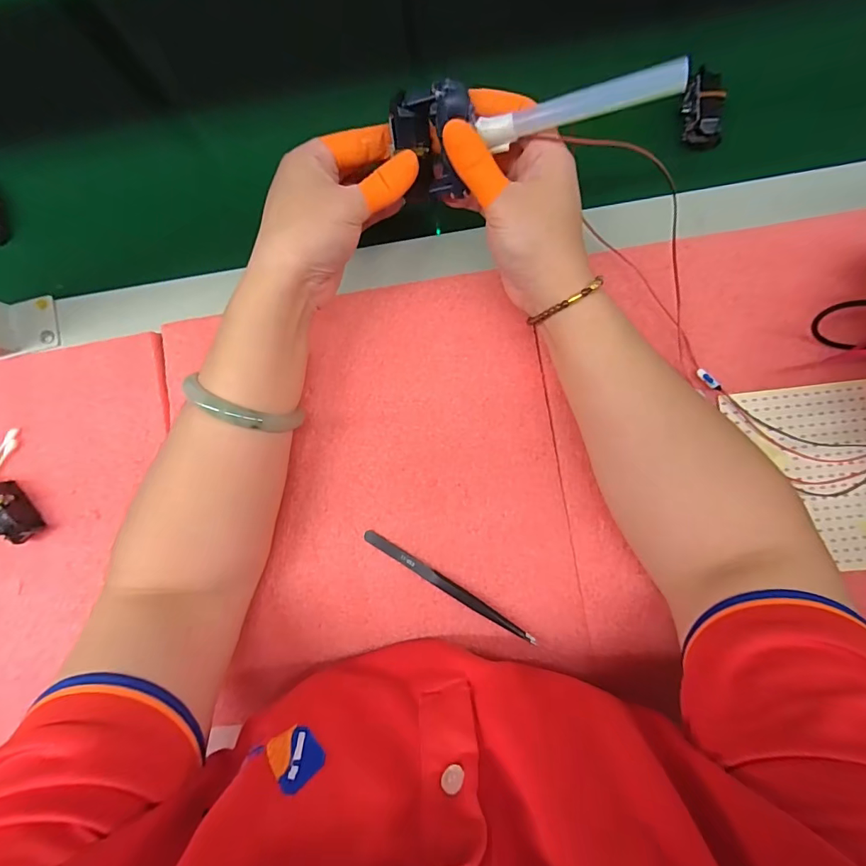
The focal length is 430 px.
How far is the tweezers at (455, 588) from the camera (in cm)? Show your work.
Edges: (364, 532), (536, 643)
Physical size across the view ≈ 14.0 cm
Size in pixels = √((536 − 364)² + (643 − 532)²) = 205 px
Distance from the camera = focal length × physical size / size in pixels = 430 × 14.0 / 205 = 29.4 cm
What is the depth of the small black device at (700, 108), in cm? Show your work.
Edges: (704, 66), (694, 149)
Physical size across the view ≈ 6.1 cm
Size in pixels = √((704 − 694)² + (149 − 66)²) = 84 px
Distance from the camera = focal length × physical size / size in pixels = 430 × 6.1 / 84 = 31.2 cm
